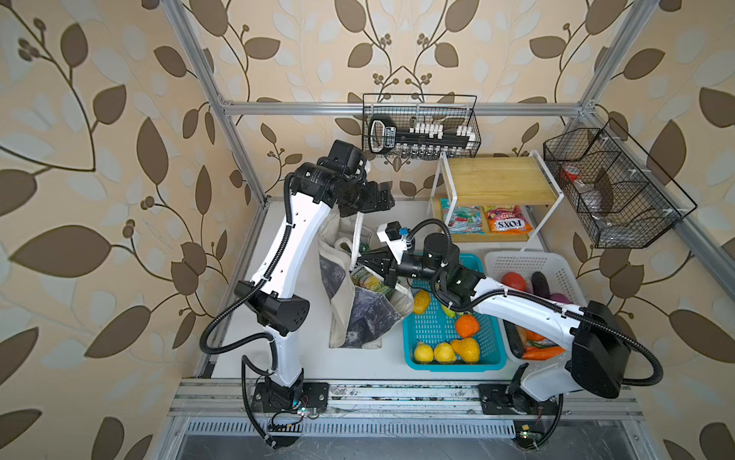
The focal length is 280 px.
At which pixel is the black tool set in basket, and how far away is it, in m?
(422, 141), 0.852 m
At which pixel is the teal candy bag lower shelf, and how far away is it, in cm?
(464, 220), 91.0 cm
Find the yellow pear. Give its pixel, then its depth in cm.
(468, 349), 78.1 cm
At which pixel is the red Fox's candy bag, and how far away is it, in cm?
(502, 219), 91.4 cm
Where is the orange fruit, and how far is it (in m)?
(467, 326), 0.821 m
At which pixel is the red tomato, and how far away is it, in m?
(513, 278), 0.936 m
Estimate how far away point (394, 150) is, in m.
0.880
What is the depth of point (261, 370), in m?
0.650
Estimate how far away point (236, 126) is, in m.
1.008
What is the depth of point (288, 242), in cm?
47.7
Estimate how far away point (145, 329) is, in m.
0.664
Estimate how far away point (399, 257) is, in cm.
62.8
